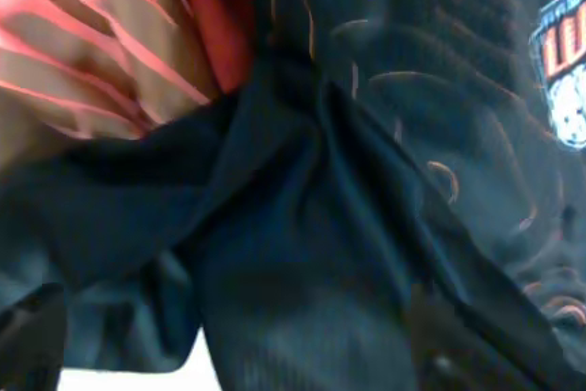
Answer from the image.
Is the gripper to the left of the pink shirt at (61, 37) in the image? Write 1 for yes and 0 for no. 0
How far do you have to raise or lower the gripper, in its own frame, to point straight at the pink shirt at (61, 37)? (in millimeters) 50 mm up
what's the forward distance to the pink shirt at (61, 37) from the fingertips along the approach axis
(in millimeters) 57 mm
